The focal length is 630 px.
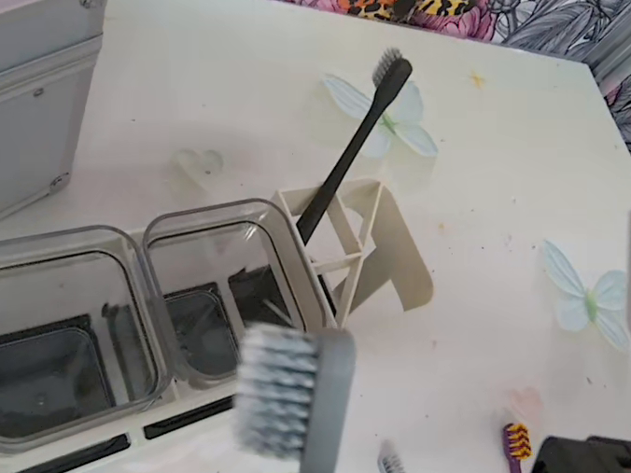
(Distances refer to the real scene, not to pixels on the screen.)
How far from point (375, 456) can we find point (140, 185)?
230 millimetres

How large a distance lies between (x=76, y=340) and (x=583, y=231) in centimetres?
48.4

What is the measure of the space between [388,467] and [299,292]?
152 millimetres

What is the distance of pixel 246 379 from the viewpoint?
0.098m

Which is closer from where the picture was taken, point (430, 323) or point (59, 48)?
point (59, 48)

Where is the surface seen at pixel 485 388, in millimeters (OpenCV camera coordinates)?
(129, 108, 473)

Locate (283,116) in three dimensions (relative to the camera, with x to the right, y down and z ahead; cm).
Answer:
(-2.6, -9.1, 51.1)

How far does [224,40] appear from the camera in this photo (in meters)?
0.524

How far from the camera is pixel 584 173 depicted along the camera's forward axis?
26.07 inches

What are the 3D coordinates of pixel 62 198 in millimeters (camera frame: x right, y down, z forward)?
(-159, -22, 398)

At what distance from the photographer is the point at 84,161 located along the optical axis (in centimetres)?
41.6

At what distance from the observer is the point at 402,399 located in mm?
437

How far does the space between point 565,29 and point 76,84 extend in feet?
2.048

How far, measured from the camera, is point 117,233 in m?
0.281

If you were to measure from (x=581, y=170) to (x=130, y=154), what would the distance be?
0.468 m

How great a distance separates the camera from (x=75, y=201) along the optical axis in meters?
0.401

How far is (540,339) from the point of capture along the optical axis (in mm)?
523

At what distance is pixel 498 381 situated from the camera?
1.580ft

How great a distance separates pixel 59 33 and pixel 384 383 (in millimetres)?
286
